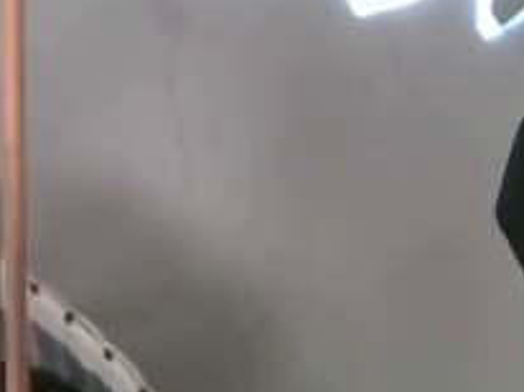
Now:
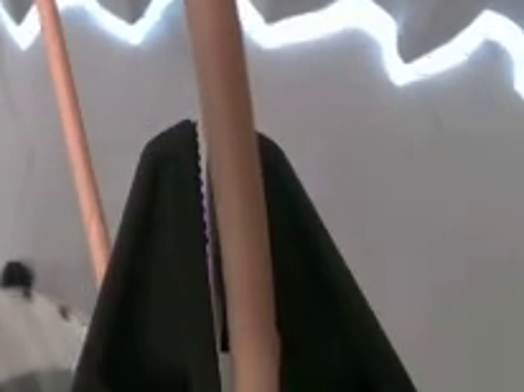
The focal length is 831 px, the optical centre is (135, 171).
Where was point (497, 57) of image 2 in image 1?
out of view
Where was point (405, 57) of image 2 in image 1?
out of view
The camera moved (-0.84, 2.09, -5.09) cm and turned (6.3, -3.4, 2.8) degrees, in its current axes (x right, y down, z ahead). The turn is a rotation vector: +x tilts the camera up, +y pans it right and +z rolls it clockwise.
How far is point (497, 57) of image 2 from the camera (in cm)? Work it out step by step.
In image 1: out of view, so can't triangulate
Depth ≈ 122.6 cm
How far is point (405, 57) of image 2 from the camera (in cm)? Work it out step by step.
In image 1: out of view, so can't triangulate
Depth ≈ 122.0 cm
